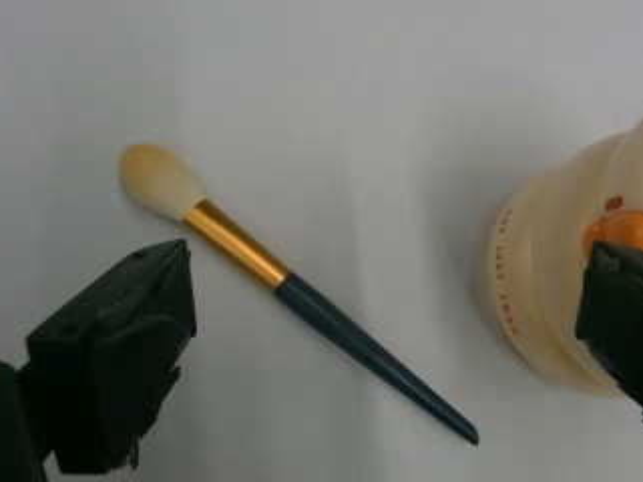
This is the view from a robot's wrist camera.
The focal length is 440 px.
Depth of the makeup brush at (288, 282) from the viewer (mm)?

175 mm

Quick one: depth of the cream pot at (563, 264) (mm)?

142 mm

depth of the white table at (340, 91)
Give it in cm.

20.7 cm

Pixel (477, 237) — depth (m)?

0.202 m

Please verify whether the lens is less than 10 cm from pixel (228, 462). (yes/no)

no

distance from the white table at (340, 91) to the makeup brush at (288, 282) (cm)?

9.6 cm

